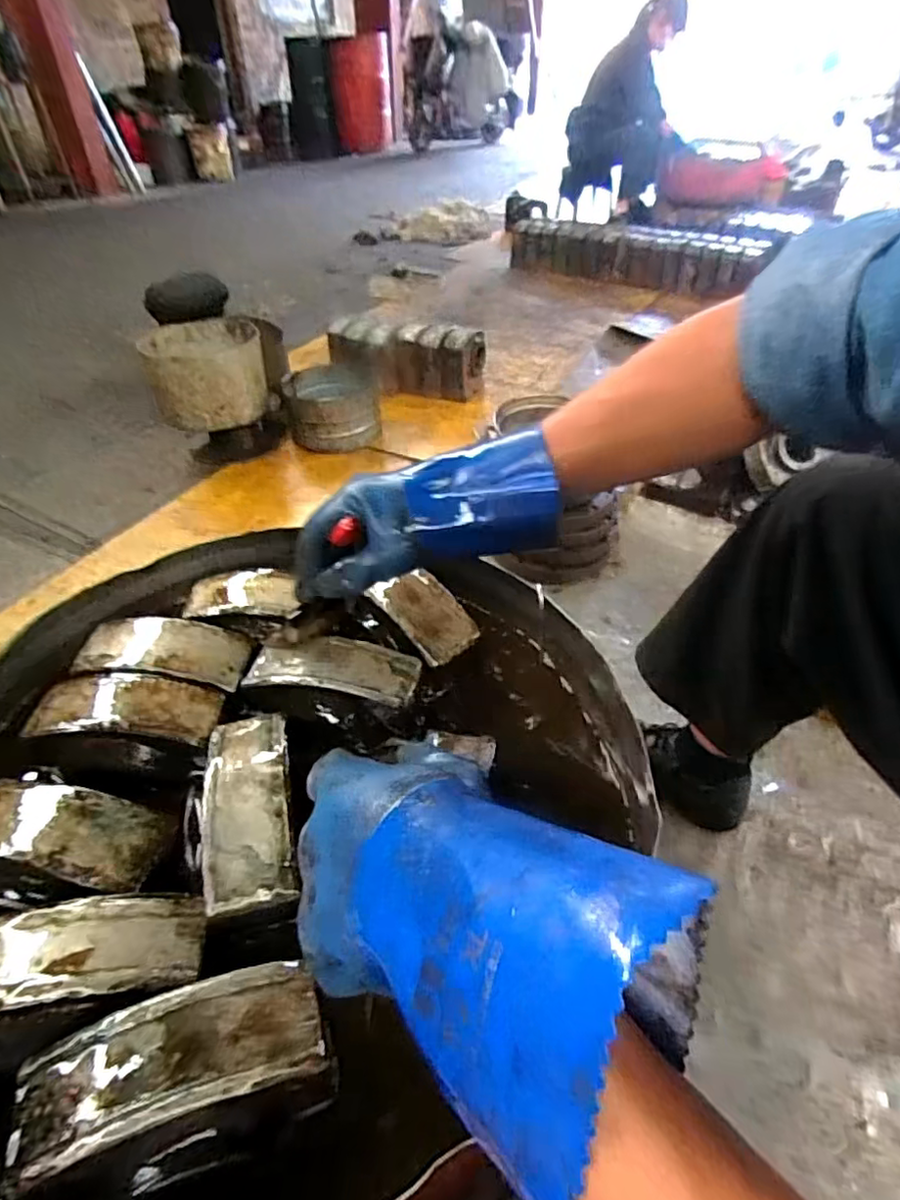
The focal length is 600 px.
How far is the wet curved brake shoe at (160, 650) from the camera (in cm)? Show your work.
Edges: (85, 642), (248, 662)
Actual span across the line of sight ≈ 15.4 cm
Span in pixels = √((248 − 85)² + (662 − 642)²) = 164 px
Depth = focal length × actual span / span in pixels = 600 × 15.4 / 164 = 56.3 cm
